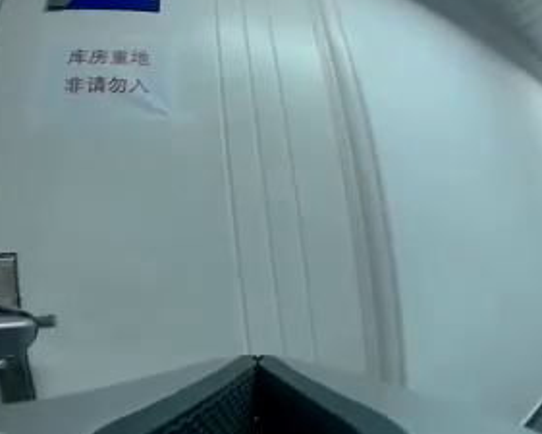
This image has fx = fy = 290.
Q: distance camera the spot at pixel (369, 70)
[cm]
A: 83.7 cm
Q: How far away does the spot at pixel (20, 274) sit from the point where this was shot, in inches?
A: 16.8 in
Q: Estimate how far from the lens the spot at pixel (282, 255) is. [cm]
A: 62.6 cm
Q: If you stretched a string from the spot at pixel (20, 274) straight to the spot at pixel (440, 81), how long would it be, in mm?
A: 1418 mm
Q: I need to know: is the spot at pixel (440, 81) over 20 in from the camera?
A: yes
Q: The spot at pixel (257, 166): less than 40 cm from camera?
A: no
